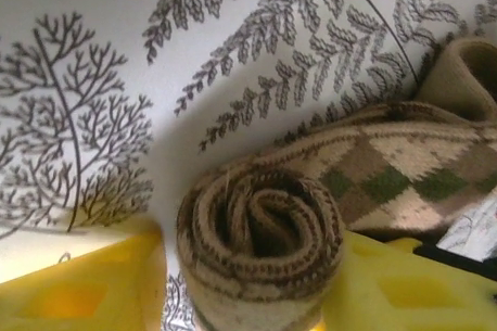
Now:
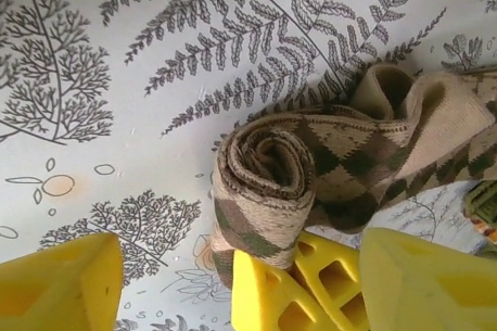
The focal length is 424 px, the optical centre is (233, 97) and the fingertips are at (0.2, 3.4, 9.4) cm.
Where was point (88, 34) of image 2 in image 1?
[123, 78]
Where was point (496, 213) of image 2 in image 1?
out of view
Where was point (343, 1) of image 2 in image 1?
[450, 3]
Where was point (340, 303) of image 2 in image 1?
out of view
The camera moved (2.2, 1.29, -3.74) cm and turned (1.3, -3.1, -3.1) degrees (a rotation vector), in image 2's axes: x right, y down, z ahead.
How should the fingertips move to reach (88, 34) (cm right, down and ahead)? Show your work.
Same point in image 1: (123, 78)
Lens distortion: small
Without the rotation = (123, 78) rotated by (-1.3, 3.1, 3.1) degrees = (148, 83)
Shift in x = 148 − 88 = 60 px
Pixels from centre = 148 − 233 = -85 px
Depth = (focal length × move right − pixels from centre × move ahead) ÷ shift = (424 × 2.2 − (-85) × (-3.74)) ÷ 60 = (932.8 − 317.9) ÷ 60 = 614.9 ÷ 60 = 10.2 cm
Right of the camera = (x − centre x) × depth ÷ focal length = (88 − 233) × 10.2 ÷ 424 = -3.5 cm
Down from the camera = (y − centre y) × depth ÷ focal length = (34 − 97) × 10.2 ÷ 424 = -1.5 cm
From the fingertips = (right, down, depth) − fingertips = (-3.5, -1.5, 10.2) − (0.2, 3.4, 9.4) = (-3.7, -4.9, 0.8) cm
Would closing now pinch that exact spot? no
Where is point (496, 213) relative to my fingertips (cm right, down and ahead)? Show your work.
Same point in image 1: out of view, so can't triangulate
Depth by eye ≈ 28.6 cm
Right of the camera ≈ 17.9 cm
Down from the camera ≈ 7.9 cm
From the fingertips = (right, down, depth) − fingertips = (17.9, 7.9, 28.6) − (0.2, 3.4, 9.4) = (17.7, 4.5, 19.2) cm
Would closing now pinch that exact spot? no
